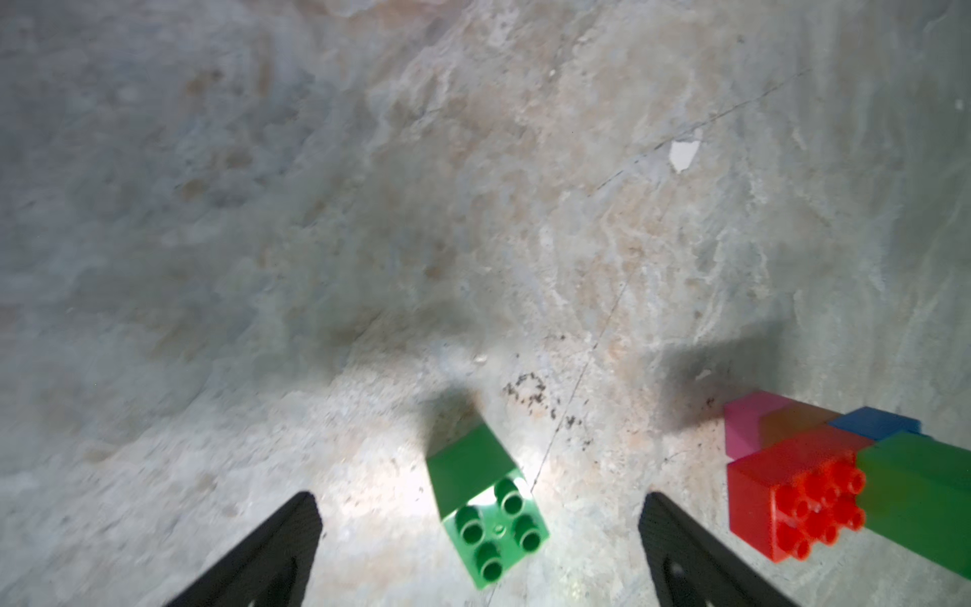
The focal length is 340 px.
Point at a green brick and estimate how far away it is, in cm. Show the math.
Position in the image: (493, 523)
Opposite edges: (444, 527), (526, 482)
Span in pixels = sqrt((526 - 444)^2 + (527 - 482)^2) = 94 px
Actual span ≈ 3.2 cm
Distance = focal length * actual span / span in pixels = 340 * 3.2 / 94 = 11.6 cm
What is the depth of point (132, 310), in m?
0.119
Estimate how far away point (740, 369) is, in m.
0.202
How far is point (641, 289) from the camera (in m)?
0.177
